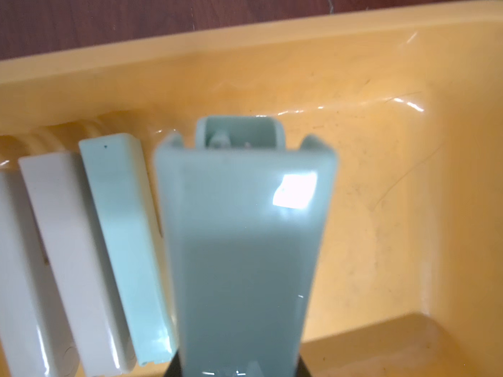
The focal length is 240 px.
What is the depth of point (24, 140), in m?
0.16
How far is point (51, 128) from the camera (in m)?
0.16
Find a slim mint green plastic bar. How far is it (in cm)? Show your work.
Position in the image: (112, 153)
Endpoints: (107, 136), (161, 362)
Apparent size = √((161 − 107)² + (362 − 136)²) = 232 px
True size ≈ 13.7 cm
Distance = focal length × true size ÷ apparent size = 240 × 13.7 ÷ 232 = 14.2 cm
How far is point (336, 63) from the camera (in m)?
0.13
